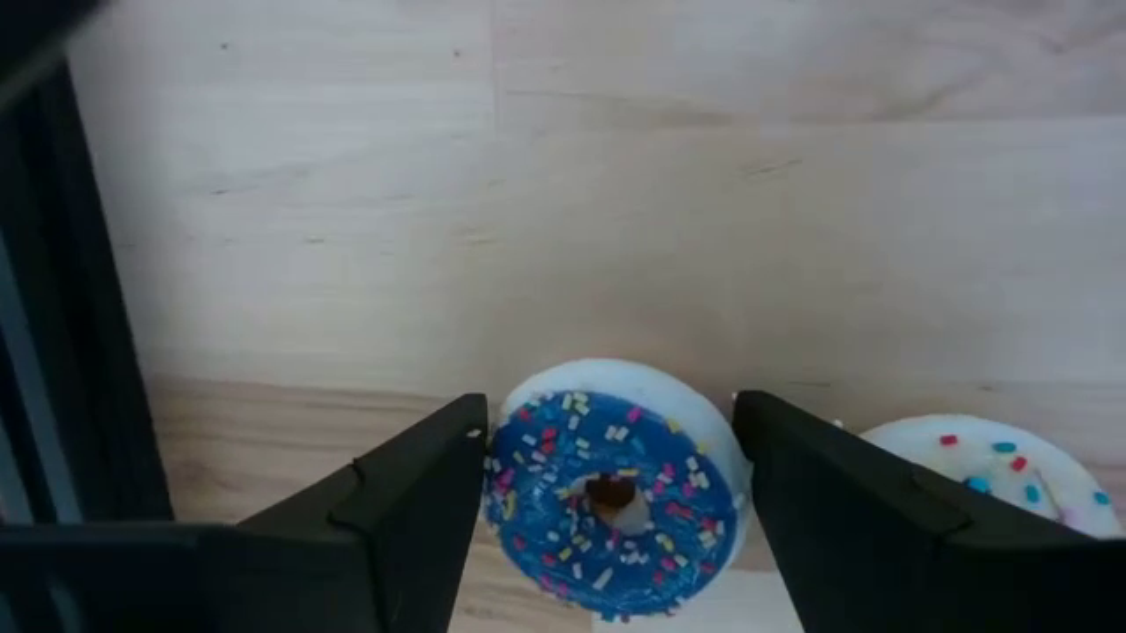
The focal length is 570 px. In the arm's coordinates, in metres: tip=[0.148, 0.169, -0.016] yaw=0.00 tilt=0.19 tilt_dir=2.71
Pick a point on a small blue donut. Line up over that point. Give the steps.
Small blue donut: at (613, 500)
Where the gripper would land: (619, 422)
Gap right in the picture ≈ 0.000 m
Gap up in the picture ≈ -0.011 m
Picture right, in the arm's axes = (cos(yaw), sin(yaw)) = (cos(0.00), sin(0.00)) = (1.000, 0.000)
Picture up, in the arm's axes = (-sin(yaw), cos(yaw)) = (0.000, 1.000)
Move = gap right × picture right + gap up × picture up = 0.000 × (1.000, 0.000) + (-0.011) × (0.000, 1.000) = (0.000, -0.011) m
New position = tip + move = (0.148, 0.169) + (0.000, -0.011) = (0.148, 0.158) m
Distance to move = √(0.000² + (-0.011)²) = 0.011 m
Lined up already (within 0.02 m)? 0.011 < 0.02, so yes
